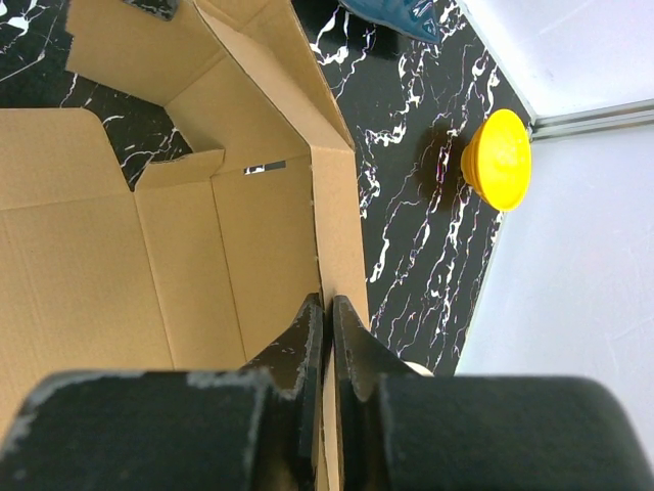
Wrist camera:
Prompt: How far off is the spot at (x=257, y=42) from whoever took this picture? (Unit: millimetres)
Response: 172 millimetres

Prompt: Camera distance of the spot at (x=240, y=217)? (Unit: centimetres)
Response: 28.4 centimetres

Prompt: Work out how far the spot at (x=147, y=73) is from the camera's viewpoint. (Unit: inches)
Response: 9.8 inches

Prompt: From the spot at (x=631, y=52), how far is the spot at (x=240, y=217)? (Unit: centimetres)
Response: 55.8 centimetres

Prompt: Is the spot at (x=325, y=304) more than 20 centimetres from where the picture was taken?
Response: No

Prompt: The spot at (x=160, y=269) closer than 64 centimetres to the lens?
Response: Yes

